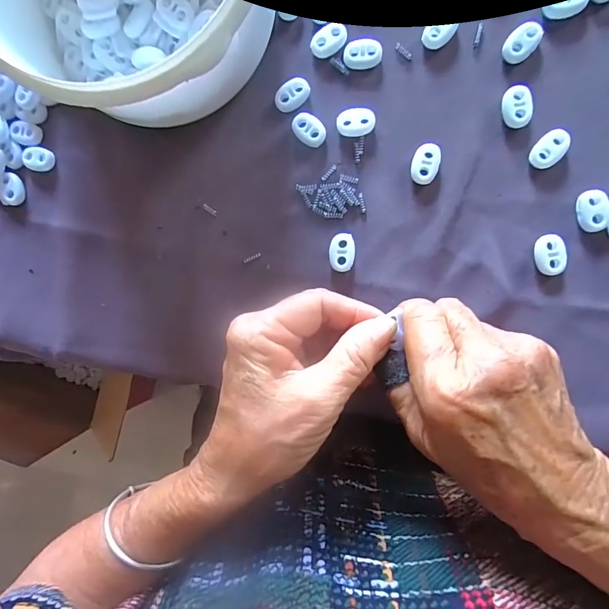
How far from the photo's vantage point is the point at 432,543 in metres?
0.200

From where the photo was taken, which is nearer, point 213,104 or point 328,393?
point 328,393

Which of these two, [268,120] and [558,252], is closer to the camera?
[558,252]

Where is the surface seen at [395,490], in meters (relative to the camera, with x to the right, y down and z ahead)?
(0.057, 0.116, 0.238)

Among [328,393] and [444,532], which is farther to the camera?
[444,532]

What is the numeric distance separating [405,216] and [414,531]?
0.178 m

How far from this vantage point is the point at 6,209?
0.859 feet

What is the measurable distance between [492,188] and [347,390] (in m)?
0.147

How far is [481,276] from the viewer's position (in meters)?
0.221

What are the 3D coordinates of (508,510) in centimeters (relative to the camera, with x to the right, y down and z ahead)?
(8.7, 8.8, 16.3)

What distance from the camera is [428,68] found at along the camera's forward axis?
22.5cm

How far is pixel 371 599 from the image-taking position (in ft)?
0.569

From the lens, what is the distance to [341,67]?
228mm

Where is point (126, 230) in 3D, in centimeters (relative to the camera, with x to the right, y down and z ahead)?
(-11.8, -4.9, 25.3)

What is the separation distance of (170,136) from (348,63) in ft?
0.388

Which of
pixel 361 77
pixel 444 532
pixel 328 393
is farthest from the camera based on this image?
pixel 361 77

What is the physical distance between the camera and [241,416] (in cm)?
17.3

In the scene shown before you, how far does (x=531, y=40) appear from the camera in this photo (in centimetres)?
21.0

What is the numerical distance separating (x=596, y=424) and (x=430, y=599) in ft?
0.448

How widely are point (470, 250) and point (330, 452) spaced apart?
0.154 meters

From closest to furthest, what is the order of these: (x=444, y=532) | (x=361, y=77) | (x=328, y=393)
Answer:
(x=328, y=393)
(x=444, y=532)
(x=361, y=77)

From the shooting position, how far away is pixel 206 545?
206 millimetres

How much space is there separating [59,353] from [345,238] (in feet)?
0.684
